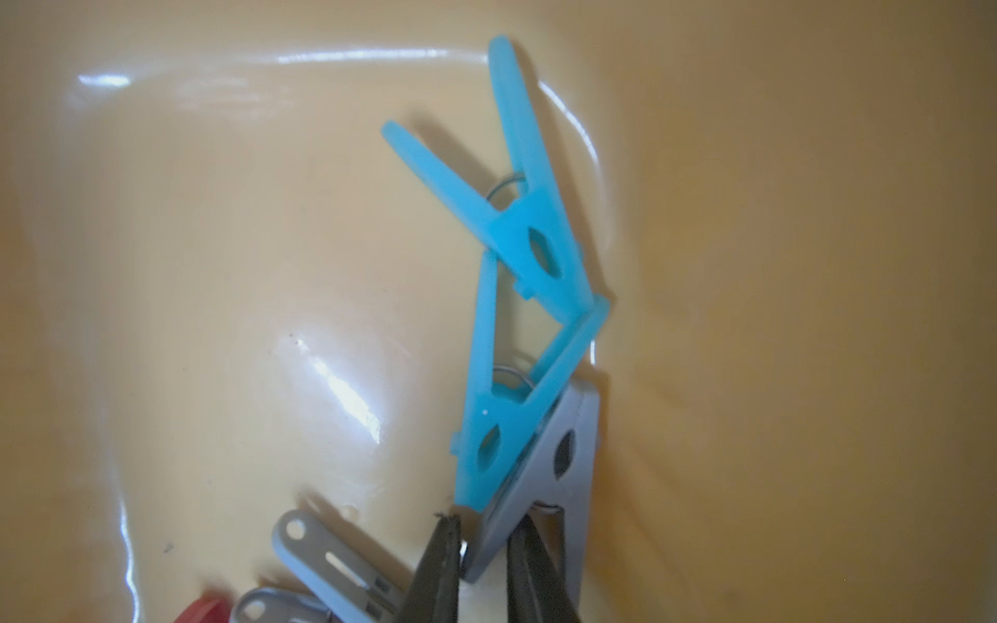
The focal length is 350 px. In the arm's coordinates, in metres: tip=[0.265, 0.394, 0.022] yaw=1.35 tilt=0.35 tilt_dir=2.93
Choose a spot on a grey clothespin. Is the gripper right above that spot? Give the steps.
Grey clothespin: at (561, 458)
Going straight down, the gripper lands at: (485, 530)
Error right in the picture ≈ 0.019 m
Error up in the picture ≈ 0.022 m
Picture right, in the arm's axes = (cos(yaw), sin(yaw)) = (cos(1.35), sin(1.35)) = (0.219, 0.976)
Picture up, in the arm's axes = (-sin(yaw), cos(yaw)) = (-0.976, 0.219)
Move = error right × picture right + error up × picture up = 0.019 × (0.219, 0.976) + 0.022 × (-0.976, 0.219) = (-0.017, 0.023) m
Goal = tip + move = (0.265, 0.394) + (-0.017, 0.023) = (0.248, 0.417) m
Distance to move = √((-0.017)² + 0.023²) = 0.029 m
Lined up (within 0.02 m)? 0.029 ≥ 0.02, so no
